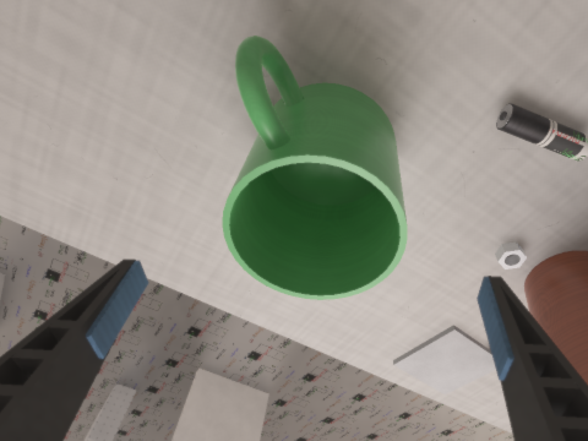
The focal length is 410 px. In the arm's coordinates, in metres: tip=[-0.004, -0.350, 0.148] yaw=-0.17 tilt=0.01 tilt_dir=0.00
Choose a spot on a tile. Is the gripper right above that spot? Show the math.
Tile: at (447, 360)
Going straight down, the gripper lands at: (334, 118)
Offset right in the picture ~ 0.098 m
Offset up in the picture ~ -0.215 m
Picture right, in the arm's axes = (cos(yaw), sin(yaw)) = (cos(-0.17), sin(-0.17)) = (0.986, -0.169)
Picture up, in the arm's axes = (-sin(yaw), cos(yaw)) = (0.169, 0.986)
Move = offset right * picture right + offset up * picture up = 0.098 * (0.986, -0.169) + (-0.215) * (0.169, 0.986) = (0.060, -0.229) m
New position = tip + move = (-0.004, -0.350) + (0.060, -0.229) = (0.056, -0.579) m
Length of the move = sqrt(0.060**2 + (-0.229)**2) = 0.237 m
Lined up (within 0.02 m)? 0.237 >= 0.02, so no
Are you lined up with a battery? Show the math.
Battery: at (544, 132)
Going straight down, the gripper lands at: (334, 118)
Offset right in the picture ~ 0.109 m
Offset up in the picture ~ -0.001 m
Picture right, in the arm's axes = (cos(yaw), sin(yaw)) = (cos(-0.17), sin(-0.17)) = (0.986, -0.169)
Picture up, in the arm's axes = (-sin(yaw), cos(yaw)) = (0.169, 0.986)
Move = offset right * picture right + offset up * picture up = 0.109 * (0.986, -0.169) + (-0.001) * (0.169, 0.986) = (0.107, -0.019) m
New position = tip + move = (-0.004, -0.350) + (0.107, -0.019) = (0.103, -0.369) m
Length of the move = sqrt(0.107**2 + (-0.019)**2) = 0.109 m
Lined up (within 0.02 m)? 0.109 >= 0.02, so no
